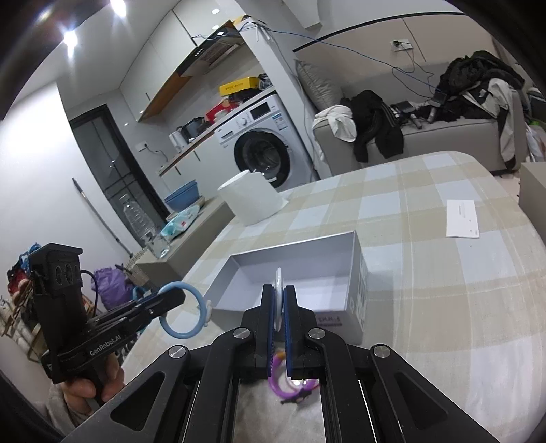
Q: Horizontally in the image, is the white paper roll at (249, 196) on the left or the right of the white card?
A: left
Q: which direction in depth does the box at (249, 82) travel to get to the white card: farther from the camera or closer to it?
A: closer
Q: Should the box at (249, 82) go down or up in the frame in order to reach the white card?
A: down
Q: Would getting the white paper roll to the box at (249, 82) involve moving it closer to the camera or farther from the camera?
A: farther
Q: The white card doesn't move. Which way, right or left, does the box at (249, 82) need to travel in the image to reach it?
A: right
